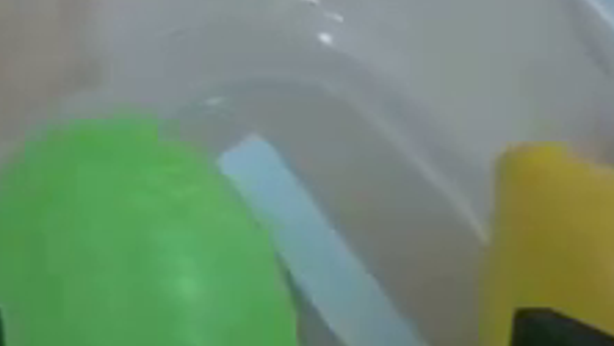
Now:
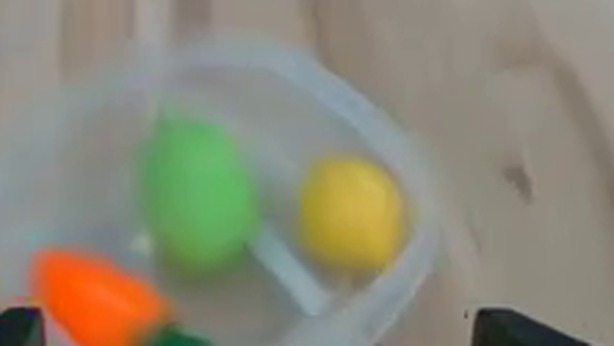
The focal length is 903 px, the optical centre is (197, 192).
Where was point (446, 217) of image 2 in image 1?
out of view
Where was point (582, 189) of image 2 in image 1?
out of view
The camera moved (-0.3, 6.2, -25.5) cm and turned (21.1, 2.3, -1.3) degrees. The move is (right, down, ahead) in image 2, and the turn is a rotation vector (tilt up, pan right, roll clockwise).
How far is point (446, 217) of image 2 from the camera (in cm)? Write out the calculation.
Match in image 1: out of view, so can't triangulate
Depth by eye ≈ 40.6 cm
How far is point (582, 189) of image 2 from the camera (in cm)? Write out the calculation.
Match in image 1: out of view, so can't triangulate
Depth by eye ≈ 40.8 cm
